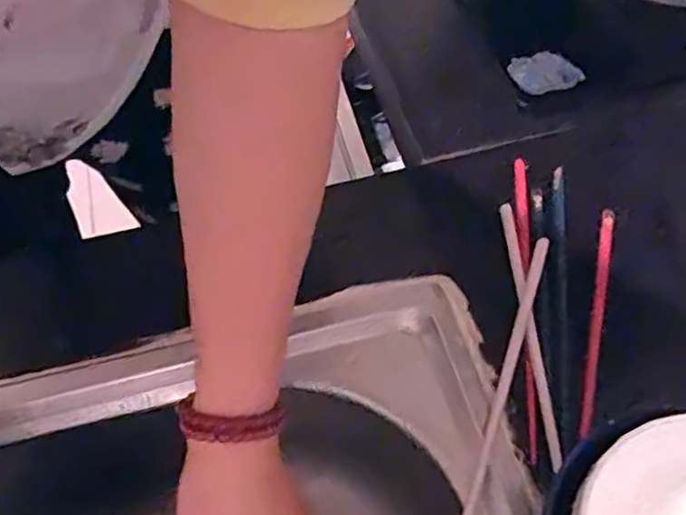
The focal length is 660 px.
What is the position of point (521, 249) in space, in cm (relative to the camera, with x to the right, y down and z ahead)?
(13.1, -0.6, 48.6)

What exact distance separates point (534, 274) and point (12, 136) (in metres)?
0.394

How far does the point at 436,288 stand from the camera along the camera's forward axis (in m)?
0.471

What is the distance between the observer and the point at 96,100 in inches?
20.41

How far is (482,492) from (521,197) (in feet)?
0.769

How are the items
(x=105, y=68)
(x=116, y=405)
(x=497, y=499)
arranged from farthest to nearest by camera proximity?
(x=105, y=68) → (x=116, y=405) → (x=497, y=499)

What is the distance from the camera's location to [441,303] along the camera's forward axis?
0.462m

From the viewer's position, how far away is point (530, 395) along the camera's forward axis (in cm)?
43.4

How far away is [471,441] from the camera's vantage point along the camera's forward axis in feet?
1.353

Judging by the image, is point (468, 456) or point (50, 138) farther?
point (50, 138)

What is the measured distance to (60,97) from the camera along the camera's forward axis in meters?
0.485

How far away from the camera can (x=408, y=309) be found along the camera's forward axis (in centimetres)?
45.8

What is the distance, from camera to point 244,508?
32.4cm

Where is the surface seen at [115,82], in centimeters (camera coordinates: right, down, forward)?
(-18.0, -13.8, 52.1)

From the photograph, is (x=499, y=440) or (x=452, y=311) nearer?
(x=499, y=440)

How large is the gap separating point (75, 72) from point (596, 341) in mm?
415

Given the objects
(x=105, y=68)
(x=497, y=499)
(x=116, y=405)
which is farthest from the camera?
(x=105, y=68)

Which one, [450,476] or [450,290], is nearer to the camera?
[450,476]

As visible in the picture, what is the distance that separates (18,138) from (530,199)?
394mm

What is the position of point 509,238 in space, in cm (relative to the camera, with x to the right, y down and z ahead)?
(12.4, -1.4, 49.2)

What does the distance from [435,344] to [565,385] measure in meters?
0.088

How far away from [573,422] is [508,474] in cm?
5.7

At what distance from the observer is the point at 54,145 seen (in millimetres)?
533
